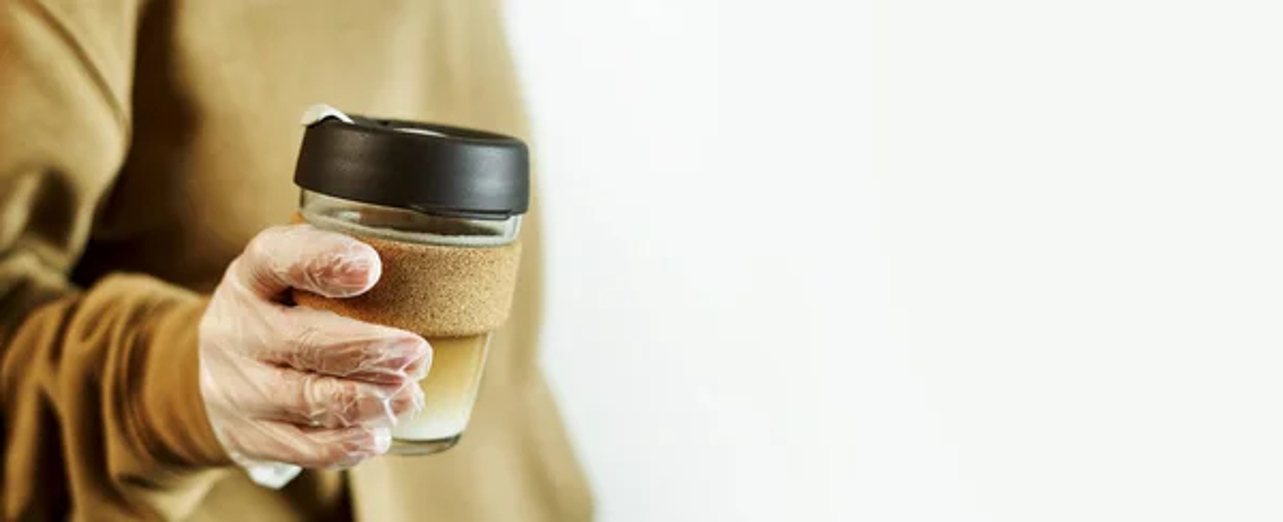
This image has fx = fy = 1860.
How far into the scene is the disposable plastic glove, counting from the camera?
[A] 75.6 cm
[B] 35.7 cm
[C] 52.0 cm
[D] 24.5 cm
A
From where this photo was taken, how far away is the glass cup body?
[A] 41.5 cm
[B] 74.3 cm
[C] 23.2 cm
B
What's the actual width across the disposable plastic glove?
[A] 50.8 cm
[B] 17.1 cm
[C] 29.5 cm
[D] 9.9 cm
D
